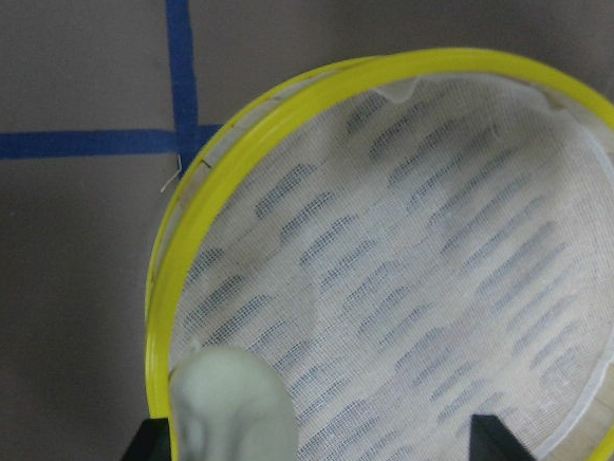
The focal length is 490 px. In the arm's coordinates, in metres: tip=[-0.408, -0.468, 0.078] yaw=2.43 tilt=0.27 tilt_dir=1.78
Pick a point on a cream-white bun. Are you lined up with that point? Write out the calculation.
Cream-white bun: at (235, 430)
Going straight down, the gripper lands at: (279, 350)
Error right in the image ≈ -0.025 m
Error up in the image ≈ -0.008 m
Image right, in the arm's axes = (cos(yaw), sin(yaw)) = (cos(2.43), sin(2.43)) = (-0.757, 0.653)
Image up, in the arm's axes = (-sin(yaw), cos(yaw)) = (-0.653, -0.757)
Move = error right · image right + error up · image up = -0.025 · (-0.757, 0.653) + (-0.008) · (-0.653, -0.757) = (0.024, -0.010) m
New position = tip + move = (-0.408, -0.468) + (0.024, -0.010) = (-0.384, -0.478) m
Length of the move = √(0.024² + (-0.010)²) = 0.026 m
Lined up (within 0.02 m)? 0.026 ≥ 0.02, so no
